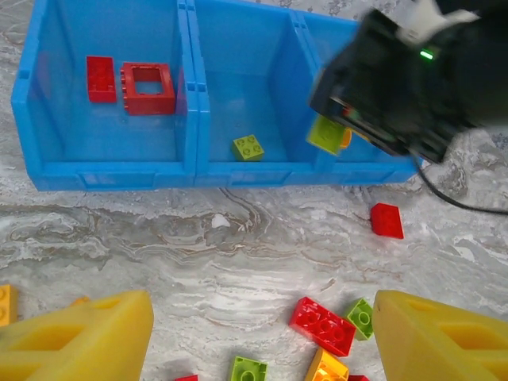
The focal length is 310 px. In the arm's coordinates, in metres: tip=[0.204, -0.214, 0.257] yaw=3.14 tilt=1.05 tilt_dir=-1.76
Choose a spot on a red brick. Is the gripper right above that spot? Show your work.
Red brick: at (101, 78)
Going straight down, the gripper lands at: (183, 362)
Offset right in the image ≈ -0.146 m
Offset up in the image ≈ 0.313 m
Image right, in the arm's axes = (cos(yaw), sin(yaw)) = (cos(3.14), sin(3.14)) = (-1.000, 0.002)
Image up, in the arm's axes = (-sin(yaw), cos(yaw)) = (-0.002, -1.000)
Move = offset right × image right + offset up × image up = -0.146 × (-1.000, 0.002) + 0.313 × (-0.002, -1.000) = (0.145, -0.313) m
New position = tip + move = (0.204, -0.214) + (0.145, -0.313) = (0.349, -0.527) m
Length of the move = √(0.145² + (-0.313)²) = 0.345 m
Lined up (within 0.02 m)? 0.345 ≥ 0.02, so no
